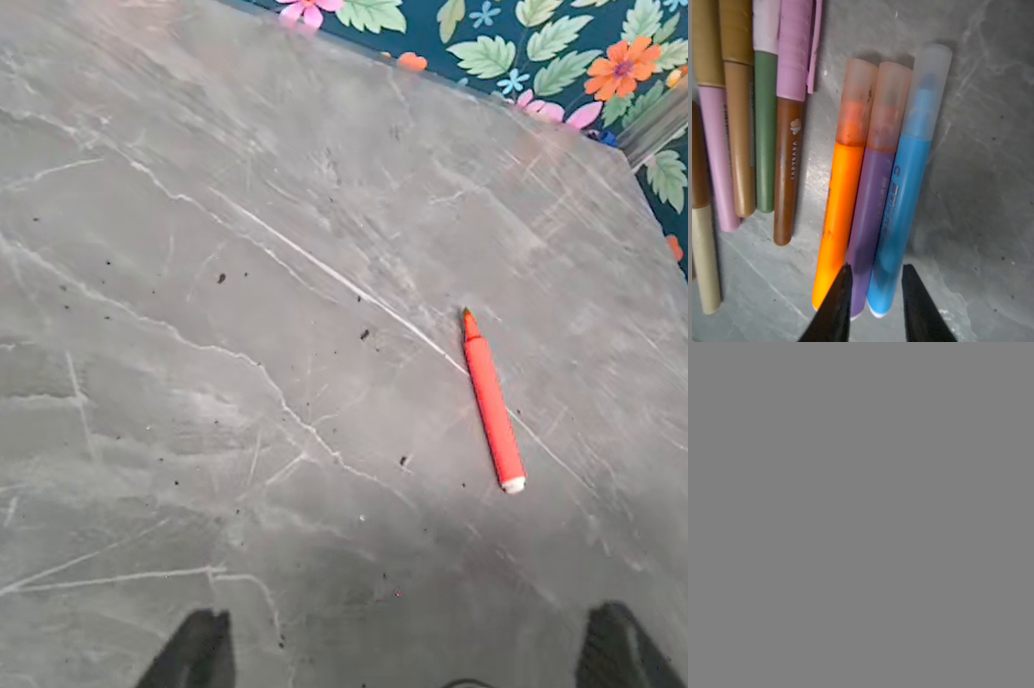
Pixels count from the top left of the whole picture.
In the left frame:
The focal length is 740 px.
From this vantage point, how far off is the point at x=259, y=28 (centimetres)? 55.8 centimeters
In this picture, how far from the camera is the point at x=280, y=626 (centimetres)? 36.6 centimeters
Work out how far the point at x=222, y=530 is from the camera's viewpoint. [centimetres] 37.1 centimeters
